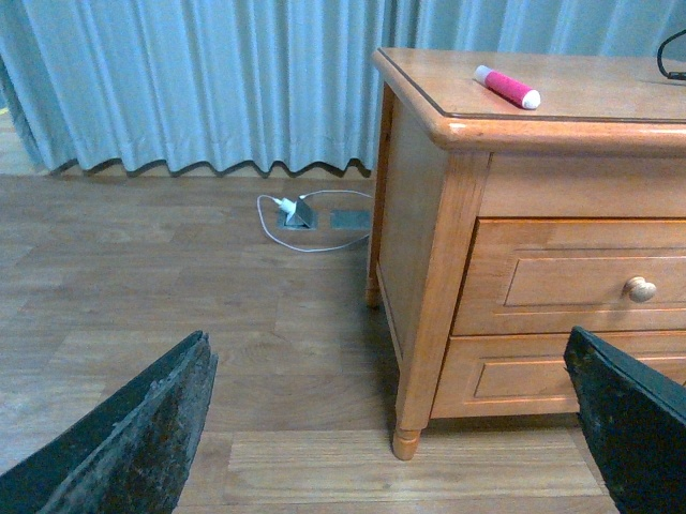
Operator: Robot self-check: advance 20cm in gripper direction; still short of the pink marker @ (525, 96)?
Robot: Yes
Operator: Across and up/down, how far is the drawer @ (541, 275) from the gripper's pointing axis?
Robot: Right: 20.0cm, down: 16.5cm
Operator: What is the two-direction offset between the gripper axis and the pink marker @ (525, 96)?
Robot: Right: 14.5cm, up: 1.2cm
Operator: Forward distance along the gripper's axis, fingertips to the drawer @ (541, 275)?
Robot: 30.2cm
